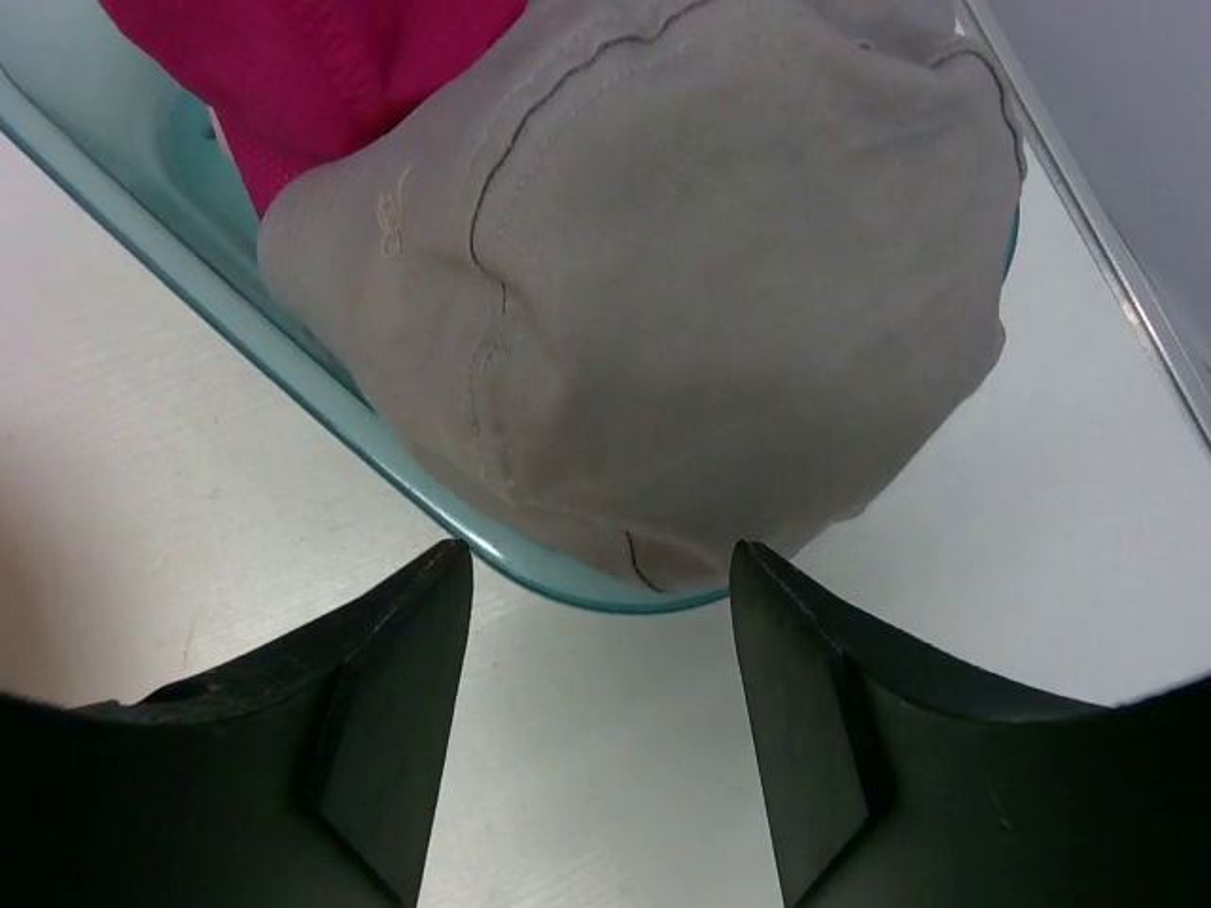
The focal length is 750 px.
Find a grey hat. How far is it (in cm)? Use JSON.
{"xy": [657, 284], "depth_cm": 14.1}
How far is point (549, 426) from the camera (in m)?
0.157
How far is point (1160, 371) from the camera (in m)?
0.358
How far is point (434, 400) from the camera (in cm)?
18.0
